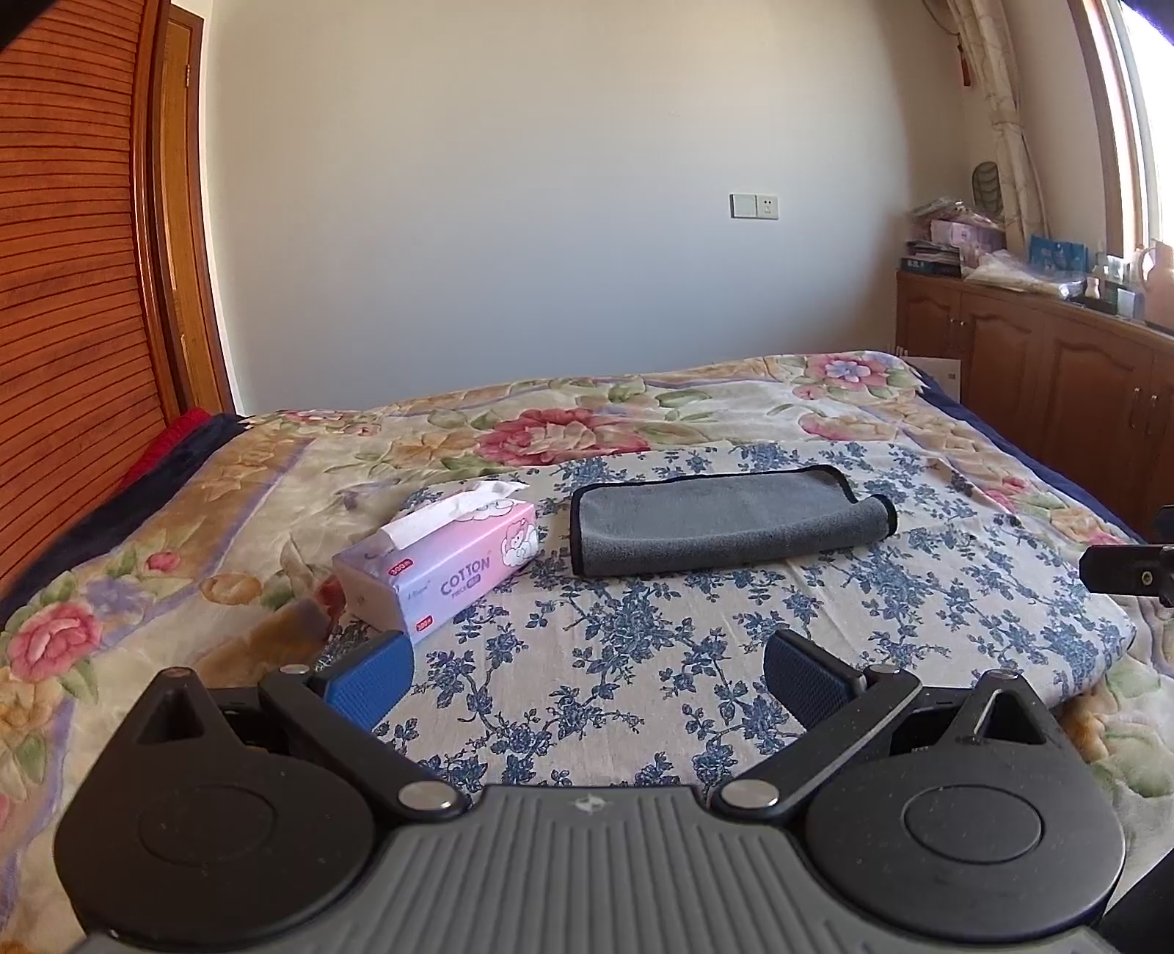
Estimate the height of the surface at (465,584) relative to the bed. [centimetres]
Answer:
2.5 centimetres.
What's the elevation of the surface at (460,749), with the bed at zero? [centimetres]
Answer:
0.0 centimetres.
